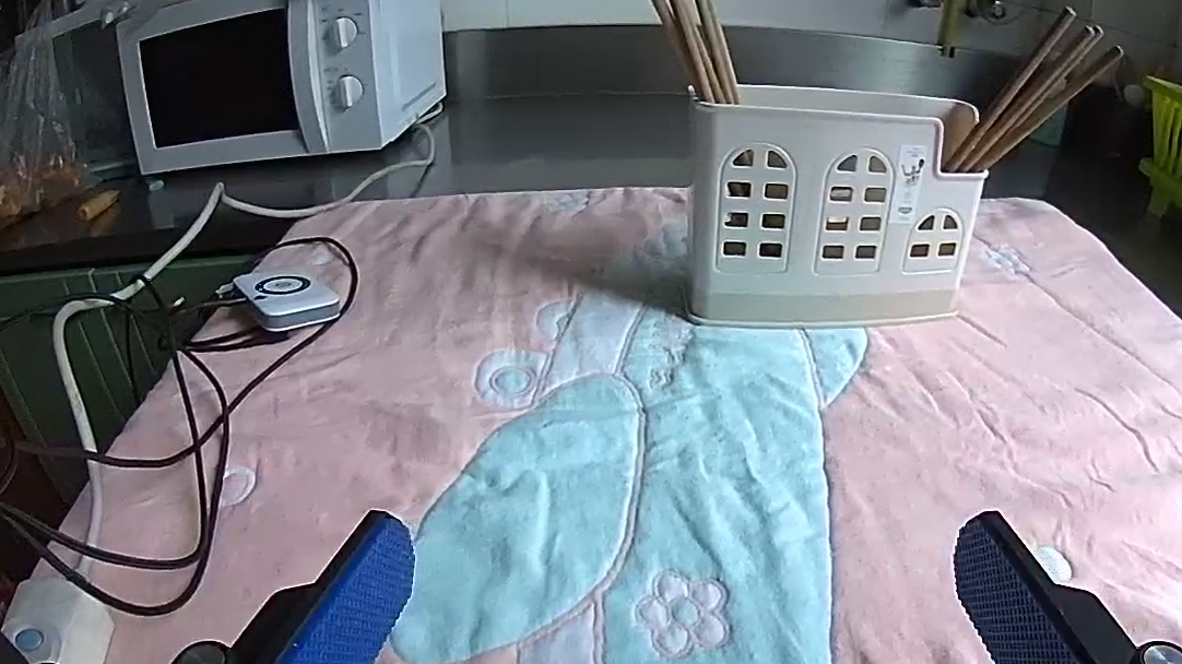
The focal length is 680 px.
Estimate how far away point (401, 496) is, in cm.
29.5
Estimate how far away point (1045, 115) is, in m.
0.36
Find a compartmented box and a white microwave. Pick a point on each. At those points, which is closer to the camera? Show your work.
Compartmented box: at (826, 213), depth: about 40.0 cm
White microwave: at (322, 60), depth: about 69.9 cm
Comparison: 40.0 < 69.9
Closer to the camera: compartmented box
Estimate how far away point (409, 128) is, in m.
0.89
